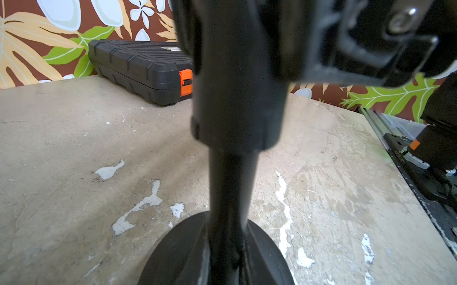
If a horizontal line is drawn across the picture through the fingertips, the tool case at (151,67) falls above it.
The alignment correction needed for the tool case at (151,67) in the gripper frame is 13.9 centimetres to the left and 6.7 centimetres up.
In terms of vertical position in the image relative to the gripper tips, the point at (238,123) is further up.
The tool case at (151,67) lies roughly 30.1 centimetres from the fingertips.
